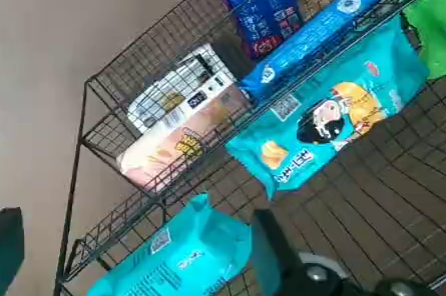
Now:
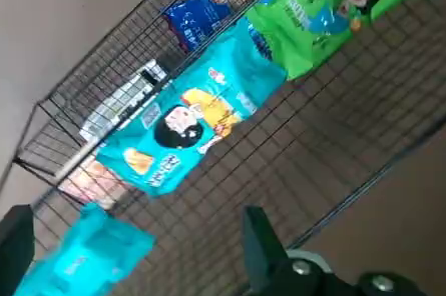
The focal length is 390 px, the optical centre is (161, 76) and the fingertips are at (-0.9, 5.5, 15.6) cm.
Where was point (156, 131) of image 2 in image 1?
[299, 124]
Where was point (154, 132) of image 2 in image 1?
[298, 125]
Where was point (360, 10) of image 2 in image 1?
out of view
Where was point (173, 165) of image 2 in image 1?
[305, 161]
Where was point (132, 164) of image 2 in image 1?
[266, 157]
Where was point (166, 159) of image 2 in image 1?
[299, 154]
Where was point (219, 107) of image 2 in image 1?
[369, 103]
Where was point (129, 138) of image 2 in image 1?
[265, 129]
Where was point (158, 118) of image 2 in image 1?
[301, 110]
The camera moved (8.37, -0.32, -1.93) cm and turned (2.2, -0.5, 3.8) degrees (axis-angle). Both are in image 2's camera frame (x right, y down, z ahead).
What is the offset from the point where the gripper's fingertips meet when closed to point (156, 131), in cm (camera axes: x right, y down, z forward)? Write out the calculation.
In image 1: (299, 124)
Lens distortion: small
Without the rotation = (299, 124) rotated by (-2.2, 0.5, -3.8) degrees = (307, 130)
Disparity in x = 307 - 156 = 151 px
Pixels from centre = 307 - 161 = 146 px
Depth = (focal length * move right - pixels from centre * move ahead) / disparity = (390 * 8.37 - 146 * (-1.93)) / 151 = (3264.3 - (-281.78)) / 151 = 3546.08 / 151 = 23.5 cm
Right of the camera = (x - centre x) * depth / focal length = (156 - 161) * 23.5 / 390 = -0.3 cm
Down from the camera = (y - centre y) * depth / focal length = (131 - 76) * 23.5 / 390 = 3.3 cm
Offset = (right, down, depth) - fingertips = (-0.3, 3.3, 23.5) - (-0.9, 5.5, 15.6) = (0.6, -2.2, 7.9) cm
If I closed now, would that point be between the fingertips? no
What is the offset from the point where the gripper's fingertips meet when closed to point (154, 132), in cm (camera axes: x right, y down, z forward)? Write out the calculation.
In image 1: (298, 125)
Lens distortion: small
Without the rotation = (298, 125) rotated by (-2.2, 0.5, -3.8) degrees = (306, 131)
Disparity in x = 306 - 154 = 152 px
Pixels from centre = 306 - 161 = 145 px
Depth = (focal length * move right - pixels from centre * move ahead) / disparity = (390 * 8.37 - 145 * (-1.93)) / 152 = (3264.3 - (-279.85)) / 152 = 3544.15 / 152 = 23.3 cm
Right of the camera = (x - centre x) * depth / focal length = (154 - 161) * 23.3 / 390 = -0.4 cm
Down from the camera = (y - centre y) * depth / focal length = (132 - 76) * 23.3 / 390 = 3.3 cm
Offset = (right, down, depth) - fingertips = (-0.4, 3.3, 23.3) - (-0.9, 5.5, 15.6) = (0.5, -2.2, 7.7) cm
If I closed now, would that point be between the fingertips? no
